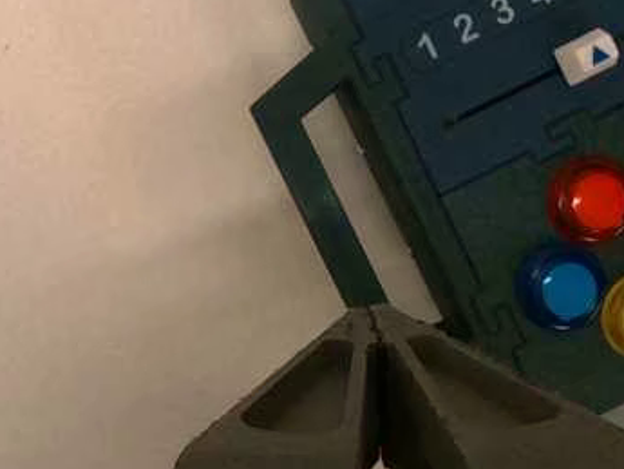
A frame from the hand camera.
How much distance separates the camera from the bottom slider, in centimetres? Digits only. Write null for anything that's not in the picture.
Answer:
26.3
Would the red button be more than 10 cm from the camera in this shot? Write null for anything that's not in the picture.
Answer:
Yes
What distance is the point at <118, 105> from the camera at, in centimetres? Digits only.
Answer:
35.7
